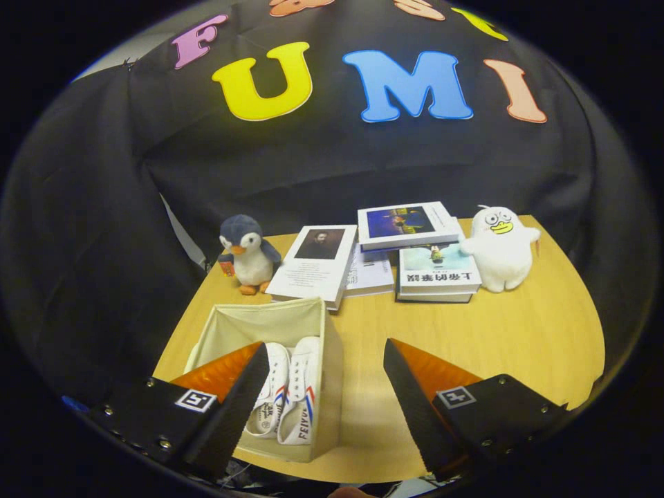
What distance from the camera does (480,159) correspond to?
590 millimetres

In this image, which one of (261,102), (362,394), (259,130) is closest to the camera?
(362,394)

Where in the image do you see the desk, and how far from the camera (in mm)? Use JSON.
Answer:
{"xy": [499, 332], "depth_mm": 336}

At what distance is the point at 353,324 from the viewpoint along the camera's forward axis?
0.453 m

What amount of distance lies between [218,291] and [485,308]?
0.727 meters

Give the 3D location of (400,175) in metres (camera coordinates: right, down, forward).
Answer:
(0.232, -0.288, 0.712)

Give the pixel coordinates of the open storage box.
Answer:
(330,360)

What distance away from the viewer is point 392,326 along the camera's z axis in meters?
0.427

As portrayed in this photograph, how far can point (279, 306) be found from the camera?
32.4 centimetres

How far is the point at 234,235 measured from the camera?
47.5cm

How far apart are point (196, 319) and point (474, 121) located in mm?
1115

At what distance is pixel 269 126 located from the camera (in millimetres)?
627

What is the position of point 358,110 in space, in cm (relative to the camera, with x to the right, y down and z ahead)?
(8.5, -49.1, 57.2)

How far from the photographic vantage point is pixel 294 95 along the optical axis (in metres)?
0.545

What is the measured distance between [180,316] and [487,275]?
3.865 feet

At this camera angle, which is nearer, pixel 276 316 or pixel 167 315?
pixel 276 316

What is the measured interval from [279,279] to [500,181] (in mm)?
826

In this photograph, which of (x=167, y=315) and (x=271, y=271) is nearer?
(x=271, y=271)

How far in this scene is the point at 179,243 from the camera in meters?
0.916
